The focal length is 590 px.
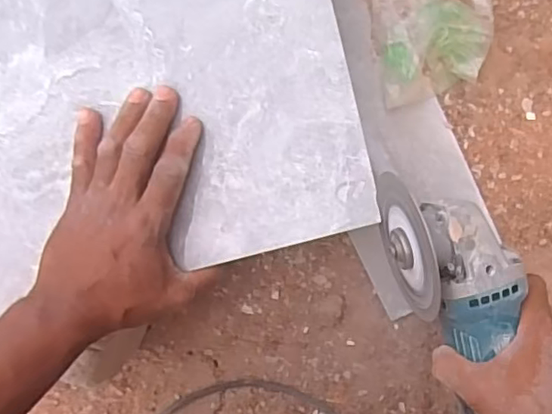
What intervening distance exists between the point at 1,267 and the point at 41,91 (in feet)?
0.434

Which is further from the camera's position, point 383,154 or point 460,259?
point 383,154

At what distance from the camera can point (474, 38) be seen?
0.511 metres

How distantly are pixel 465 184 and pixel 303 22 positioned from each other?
0.661 ft

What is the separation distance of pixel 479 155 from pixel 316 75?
0.189 meters

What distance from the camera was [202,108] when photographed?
1.495ft

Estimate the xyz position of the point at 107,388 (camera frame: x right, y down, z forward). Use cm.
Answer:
(-15.8, 17.7, 59.5)

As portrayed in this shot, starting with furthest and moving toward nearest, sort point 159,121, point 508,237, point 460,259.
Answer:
point 508,237 > point 159,121 > point 460,259

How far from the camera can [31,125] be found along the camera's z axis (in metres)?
0.473

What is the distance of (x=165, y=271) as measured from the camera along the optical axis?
1.428 ft

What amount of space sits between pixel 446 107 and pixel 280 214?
206mm

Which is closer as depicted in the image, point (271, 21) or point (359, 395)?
point (271, 21)

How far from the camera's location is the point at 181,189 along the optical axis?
44.2 cm

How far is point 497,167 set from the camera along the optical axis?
53.1 cm

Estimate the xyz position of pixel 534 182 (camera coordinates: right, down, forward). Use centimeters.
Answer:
(24.5, -2.5, 52.6)

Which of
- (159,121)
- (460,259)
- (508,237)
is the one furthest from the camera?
(508,237)

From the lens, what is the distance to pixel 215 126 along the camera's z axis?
45.3 centimetres

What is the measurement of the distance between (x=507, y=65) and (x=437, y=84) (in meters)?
0.068

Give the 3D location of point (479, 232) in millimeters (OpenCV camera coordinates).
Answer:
(137, 17, 378)

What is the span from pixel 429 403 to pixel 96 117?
15.01 inches

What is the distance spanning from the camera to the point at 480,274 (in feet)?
1.220

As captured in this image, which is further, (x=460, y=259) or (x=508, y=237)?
(x=508, y=237)

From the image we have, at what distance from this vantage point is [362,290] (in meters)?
0.548
